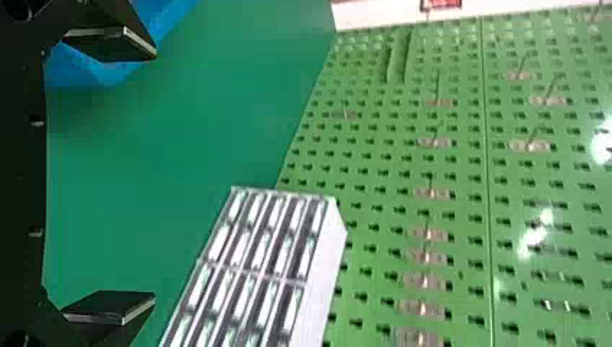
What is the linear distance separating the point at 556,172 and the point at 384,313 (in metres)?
0.46

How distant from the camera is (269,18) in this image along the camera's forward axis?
731 millimetres

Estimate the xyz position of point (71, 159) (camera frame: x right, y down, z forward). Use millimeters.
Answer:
(-269, -19, 352)

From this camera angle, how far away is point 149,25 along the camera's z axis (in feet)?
1.07

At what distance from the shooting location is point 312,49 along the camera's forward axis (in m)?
0.99

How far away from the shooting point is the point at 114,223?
16.08 inches

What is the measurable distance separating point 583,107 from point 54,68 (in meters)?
0.98

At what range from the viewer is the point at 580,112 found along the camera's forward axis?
0.71 meters

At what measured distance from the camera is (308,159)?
0.84 m

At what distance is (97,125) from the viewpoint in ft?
1.23

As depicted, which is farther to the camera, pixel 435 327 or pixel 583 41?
pixel 583 41

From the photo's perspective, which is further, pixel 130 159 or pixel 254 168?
pixel 254 168

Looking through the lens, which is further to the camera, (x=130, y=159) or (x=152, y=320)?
(x=152, y=320)

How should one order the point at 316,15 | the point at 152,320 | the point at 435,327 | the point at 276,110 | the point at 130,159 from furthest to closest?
the point at 316,15, the point at 276,110, the point at 435,327, the point at 152,320, the point at 130,159

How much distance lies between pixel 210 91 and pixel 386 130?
475mm

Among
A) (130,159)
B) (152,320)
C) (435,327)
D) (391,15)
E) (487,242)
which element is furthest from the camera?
(391,15)

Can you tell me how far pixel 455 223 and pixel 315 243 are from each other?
0.31 meters

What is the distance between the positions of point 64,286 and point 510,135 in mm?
872

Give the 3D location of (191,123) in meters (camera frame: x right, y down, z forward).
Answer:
(-0.195, -0.088, 0.521)

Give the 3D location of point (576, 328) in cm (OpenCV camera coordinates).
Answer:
(42.1, 23.9, 48.3)

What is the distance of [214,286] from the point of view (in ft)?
1.70

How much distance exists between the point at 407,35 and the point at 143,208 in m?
1.01

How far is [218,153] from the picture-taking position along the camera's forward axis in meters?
0.59
